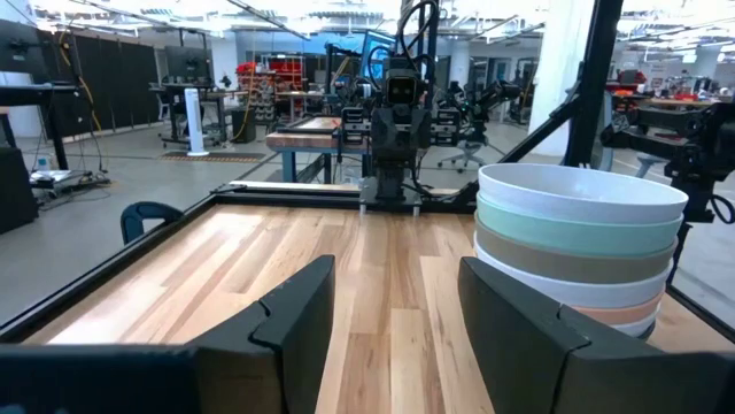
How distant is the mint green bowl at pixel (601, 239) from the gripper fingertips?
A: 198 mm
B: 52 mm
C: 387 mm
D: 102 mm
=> A: 198 mm
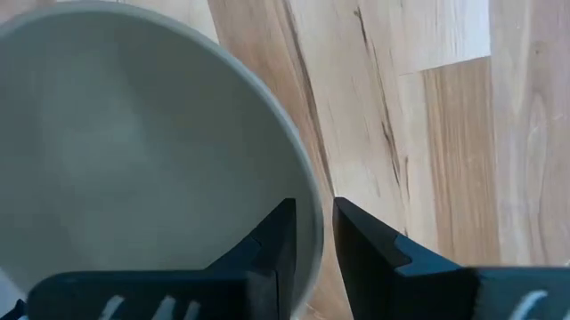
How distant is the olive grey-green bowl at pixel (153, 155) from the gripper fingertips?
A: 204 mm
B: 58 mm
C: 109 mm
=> C: 109 mm
